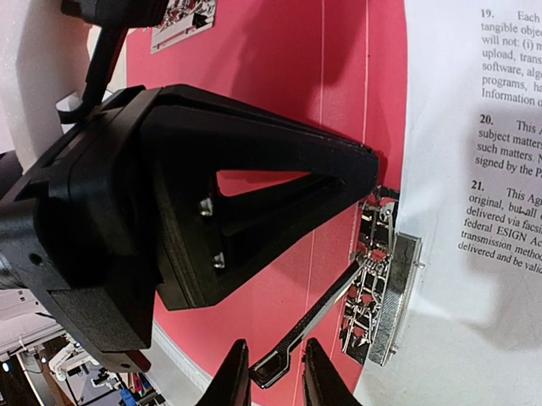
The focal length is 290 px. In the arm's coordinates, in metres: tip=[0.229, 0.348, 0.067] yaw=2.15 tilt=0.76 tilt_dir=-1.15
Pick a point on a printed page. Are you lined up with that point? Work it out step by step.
Printed page: pixel (469, 344)
Where the gripper would land if lowered straight down: (275, 350)
Gap right in the image: about 0.062 m
Gap up in the image: about -0.006 m, after correcting for the viewing angle (in raw pixels, the point is above the landing spot)
Image right, in the arm's axes = (cos(yaw), sin(yaw)) = (cos(2.15), sin(2.15)) = (-0.547, 0.837)
Image up, in the arm's axes = (-sin(yaw), cos(yaw)) = (-0.837, -0.547)
Move = gap right * image right + gap up * image up = 0.062 * (-0.547, 0.837) + (-0.006) * (-0.837, -0.547) = (-0.029, 0.055) m
Target = tip + move = (0.229, 0.348) + (-0.029, 0.055) = (0.200, 0.403) m
Distance to move = sqrt((-0.029)^2 + 0.055^2) = 0.062 m
Lined up (within 0.02 m)? 0.062 >= 0.02, so no
